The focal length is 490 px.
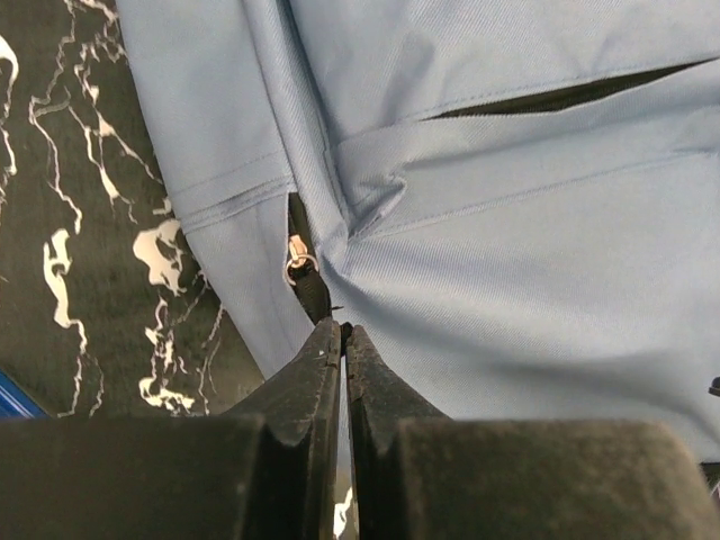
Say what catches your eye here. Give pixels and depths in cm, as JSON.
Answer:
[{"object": "bag", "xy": [557, 259], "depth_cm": 24.7}]

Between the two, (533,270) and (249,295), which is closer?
(249,295)

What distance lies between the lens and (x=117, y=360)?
266 mm

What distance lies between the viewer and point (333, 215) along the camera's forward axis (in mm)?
205

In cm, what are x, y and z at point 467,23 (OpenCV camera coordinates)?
(4.3, -10.0, 19.7)

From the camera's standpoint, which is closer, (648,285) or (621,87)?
(621,87)

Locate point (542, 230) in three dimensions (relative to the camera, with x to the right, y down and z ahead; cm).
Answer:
(9.2, -2.0, 24.6)

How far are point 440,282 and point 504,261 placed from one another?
0.036 m

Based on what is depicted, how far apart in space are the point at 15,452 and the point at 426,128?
0.627 ft

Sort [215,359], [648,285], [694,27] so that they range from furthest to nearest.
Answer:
[215,359]
[648,285]
[694,27]

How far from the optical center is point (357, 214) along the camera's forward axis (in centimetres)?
21.9

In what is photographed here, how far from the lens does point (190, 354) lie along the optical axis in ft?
0.907

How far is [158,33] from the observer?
19.2cm

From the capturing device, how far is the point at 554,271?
0.247 meters

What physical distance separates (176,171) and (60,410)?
155 mm

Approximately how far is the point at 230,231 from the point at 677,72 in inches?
8.49

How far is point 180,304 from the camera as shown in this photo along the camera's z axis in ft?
0.902

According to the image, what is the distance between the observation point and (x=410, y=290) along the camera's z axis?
0.228 metres
